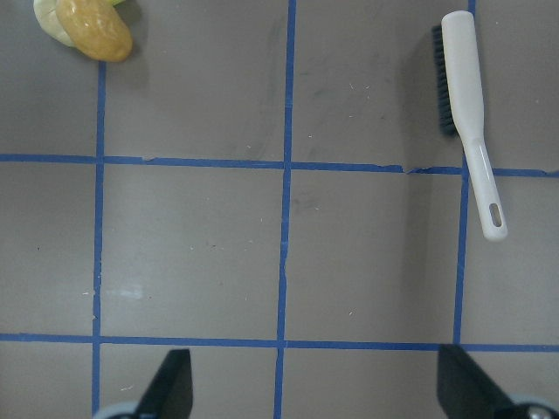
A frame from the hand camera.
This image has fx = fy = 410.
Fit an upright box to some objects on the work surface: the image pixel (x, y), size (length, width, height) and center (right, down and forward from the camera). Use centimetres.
- white brush: [461, 105], [26.6, 3.3, 8.9], [22.6, -10.2, 48.8] cm

